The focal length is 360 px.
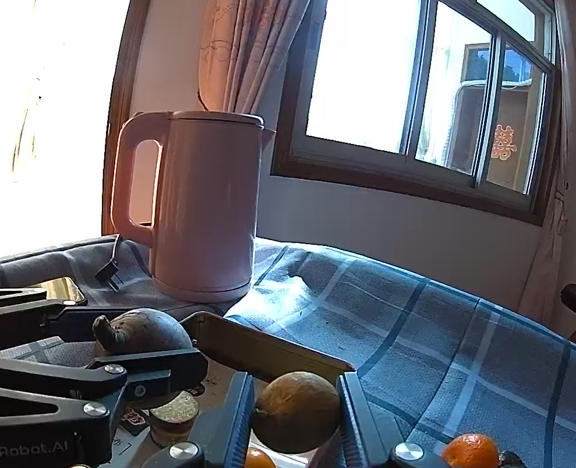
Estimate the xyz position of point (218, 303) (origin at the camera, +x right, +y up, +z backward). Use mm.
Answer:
(-85, -83, -422)

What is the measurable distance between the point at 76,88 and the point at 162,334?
1154 millimetres

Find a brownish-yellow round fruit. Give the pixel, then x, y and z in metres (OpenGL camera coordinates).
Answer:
(297,412), at (0.003, -0.051, -0.093)

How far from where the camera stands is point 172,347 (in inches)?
5.82

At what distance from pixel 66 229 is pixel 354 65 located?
47.98 inches

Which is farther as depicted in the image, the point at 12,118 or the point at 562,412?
the point at 12,118

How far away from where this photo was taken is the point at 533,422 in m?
0.254

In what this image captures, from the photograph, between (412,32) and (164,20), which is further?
(412,32)

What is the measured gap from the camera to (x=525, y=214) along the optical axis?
1822 millimetres

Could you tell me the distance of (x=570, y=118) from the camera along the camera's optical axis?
1620 millimetres

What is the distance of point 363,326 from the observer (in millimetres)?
393

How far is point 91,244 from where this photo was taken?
0.475 m

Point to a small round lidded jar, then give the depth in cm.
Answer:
(173, 417), 19.5 cm

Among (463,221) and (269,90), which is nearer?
(269,90)

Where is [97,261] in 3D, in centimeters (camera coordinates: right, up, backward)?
(-26.2, -3.0, -44.3)

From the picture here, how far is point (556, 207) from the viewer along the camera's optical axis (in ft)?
5.996

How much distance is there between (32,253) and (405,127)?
56.54 inches

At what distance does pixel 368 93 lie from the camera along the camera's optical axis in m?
1.364

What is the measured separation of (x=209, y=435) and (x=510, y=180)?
230.0 centimetres
